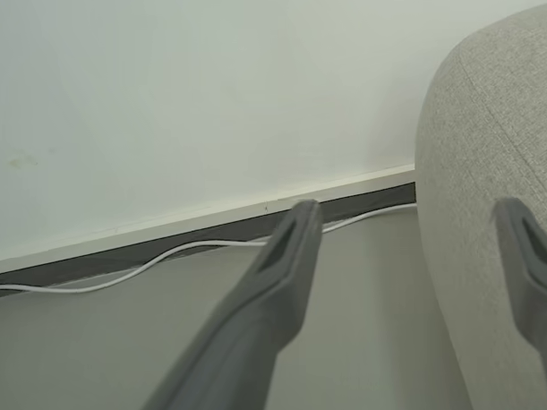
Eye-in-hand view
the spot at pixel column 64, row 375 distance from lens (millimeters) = 579
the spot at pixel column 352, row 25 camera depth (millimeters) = 443
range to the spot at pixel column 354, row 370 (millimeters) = 457
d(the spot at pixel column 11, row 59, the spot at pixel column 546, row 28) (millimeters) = 481
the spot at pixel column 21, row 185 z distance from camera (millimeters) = 594
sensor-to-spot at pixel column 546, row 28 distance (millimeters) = 237
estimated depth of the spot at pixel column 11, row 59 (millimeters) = 486
